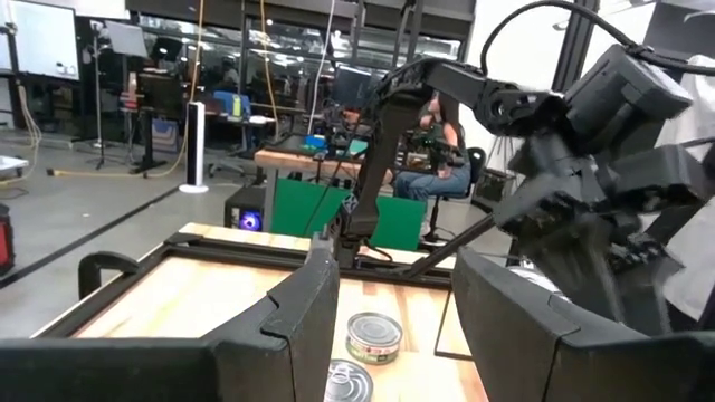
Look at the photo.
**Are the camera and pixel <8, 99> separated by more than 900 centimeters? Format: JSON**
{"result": false}

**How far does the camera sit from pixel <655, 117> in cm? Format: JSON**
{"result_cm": 28.1}

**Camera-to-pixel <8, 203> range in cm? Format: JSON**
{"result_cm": 284.8}

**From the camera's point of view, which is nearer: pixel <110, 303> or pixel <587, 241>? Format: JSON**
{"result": "pixel <587, 241>"}

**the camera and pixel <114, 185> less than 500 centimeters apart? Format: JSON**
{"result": true}

